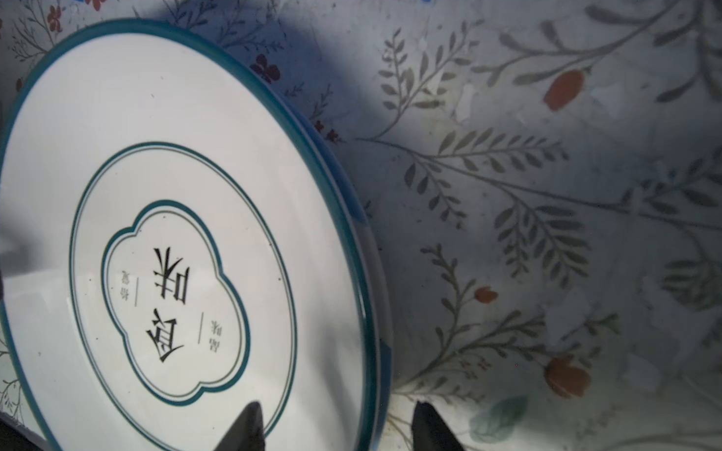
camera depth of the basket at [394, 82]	Not in this picture.
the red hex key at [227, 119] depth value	Not visible.
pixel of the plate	[171, 278]
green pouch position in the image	Not in the image.
